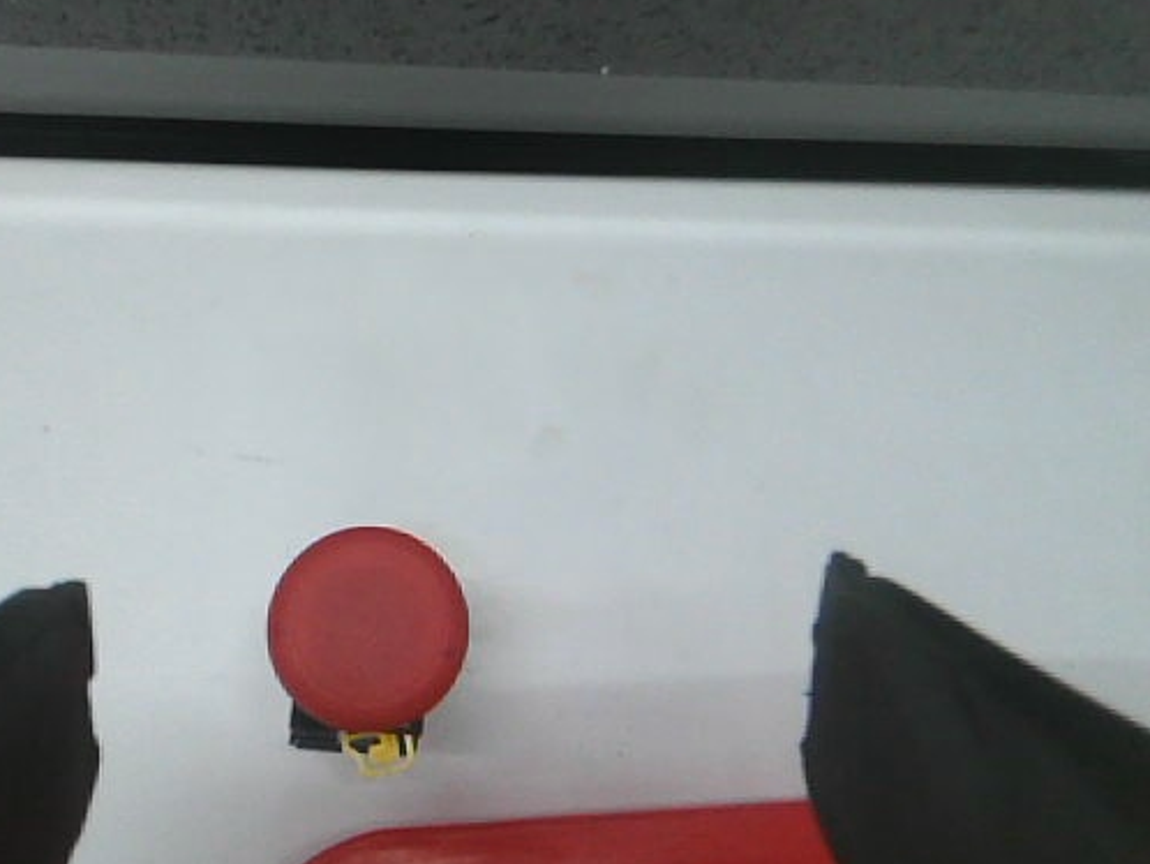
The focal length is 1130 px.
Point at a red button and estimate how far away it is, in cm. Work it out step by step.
Position in the image: (370, 622)
Opposite edges: (296, 701), (440, 557)
Span in the image = √((440 − 296)² + (701 − 557)²) = 204 px
Physical span ≈ 3.8 cm
Distance = focal length × physical span ÷ span in the image = 1130 × 3.8 ÷ 204 = 21.0 cm
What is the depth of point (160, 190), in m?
0.330
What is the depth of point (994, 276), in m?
0.354
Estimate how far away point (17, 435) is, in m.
0.296
